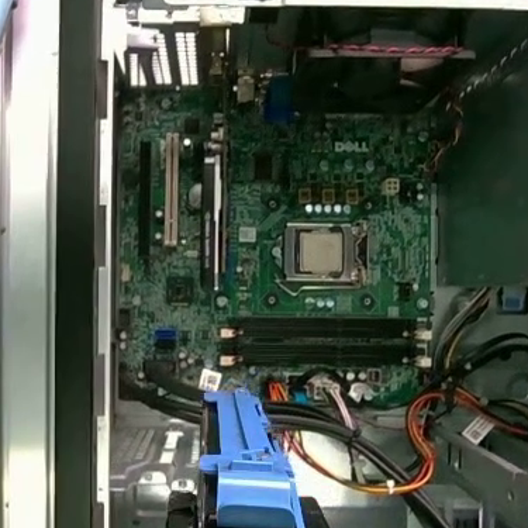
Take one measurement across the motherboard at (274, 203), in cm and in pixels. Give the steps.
Real size ≈ 22.3 cm
Endpoints: (272, 376), (277, 79)
Size in the image = √((277 - 272)² + (376 - 79)²) = 297 px
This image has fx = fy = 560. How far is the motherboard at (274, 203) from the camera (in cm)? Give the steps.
Distance from the camera = focal length · real size / size in the image = 560 · 22.3 / 297 = 42.0 cm
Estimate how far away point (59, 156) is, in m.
0.280
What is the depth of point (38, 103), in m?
0.456
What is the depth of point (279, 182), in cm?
43.7
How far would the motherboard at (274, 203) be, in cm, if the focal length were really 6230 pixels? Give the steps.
Distance from the camera = focal length · real size / size in the image = 6230 · 22.3 / 297 = 467.8 cm
